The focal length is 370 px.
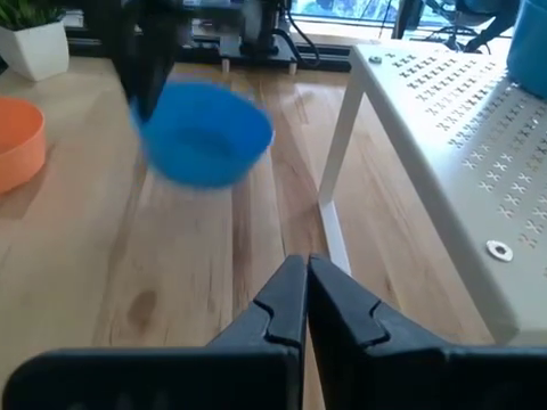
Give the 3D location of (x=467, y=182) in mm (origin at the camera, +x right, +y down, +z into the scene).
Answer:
(83, -10, 158)

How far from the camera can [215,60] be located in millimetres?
584

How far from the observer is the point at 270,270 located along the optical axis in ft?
1.001

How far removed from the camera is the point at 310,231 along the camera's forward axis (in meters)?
0.341

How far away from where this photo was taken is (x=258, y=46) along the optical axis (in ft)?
1.929

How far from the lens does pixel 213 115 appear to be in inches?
13.23

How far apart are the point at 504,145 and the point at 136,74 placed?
25.6cm

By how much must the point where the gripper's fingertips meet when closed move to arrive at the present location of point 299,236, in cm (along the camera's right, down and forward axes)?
(1.3, 1.0, 22.7)

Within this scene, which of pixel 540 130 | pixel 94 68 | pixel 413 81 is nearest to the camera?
pixel 540 130

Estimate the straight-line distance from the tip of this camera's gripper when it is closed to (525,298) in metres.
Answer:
0.070

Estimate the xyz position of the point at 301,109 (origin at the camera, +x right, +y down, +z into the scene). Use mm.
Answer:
(38, -130, 506)

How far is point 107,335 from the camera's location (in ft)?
0.821

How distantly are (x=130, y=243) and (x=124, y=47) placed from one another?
155mm

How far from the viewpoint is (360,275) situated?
1.017ft

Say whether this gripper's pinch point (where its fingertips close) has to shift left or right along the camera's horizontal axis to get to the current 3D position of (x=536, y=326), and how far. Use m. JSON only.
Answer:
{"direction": "right", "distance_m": 0.068}

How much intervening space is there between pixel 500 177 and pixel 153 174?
0.311 meters

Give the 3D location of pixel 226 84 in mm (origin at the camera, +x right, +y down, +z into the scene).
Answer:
(-69, -175, 538)

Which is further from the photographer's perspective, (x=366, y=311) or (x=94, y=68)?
(x=94, y=68)

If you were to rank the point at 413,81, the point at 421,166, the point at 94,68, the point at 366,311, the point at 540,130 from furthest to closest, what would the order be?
the point at 94,68 > the point at 413,81 > the point at 540,130 > the point at 421,166 > the point at 366,311

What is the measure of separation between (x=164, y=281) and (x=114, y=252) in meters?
0.053

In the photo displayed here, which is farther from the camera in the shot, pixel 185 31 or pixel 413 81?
pixel 185 31

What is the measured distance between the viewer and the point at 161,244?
0.313 metres

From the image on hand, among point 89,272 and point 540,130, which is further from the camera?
point 89,272

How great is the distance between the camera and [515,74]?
23.6cm

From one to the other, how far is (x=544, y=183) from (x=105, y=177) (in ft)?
1.167

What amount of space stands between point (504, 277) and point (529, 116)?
0.136 meters

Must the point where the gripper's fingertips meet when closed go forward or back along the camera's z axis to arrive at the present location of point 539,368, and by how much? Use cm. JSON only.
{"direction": "back", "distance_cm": 7.5}
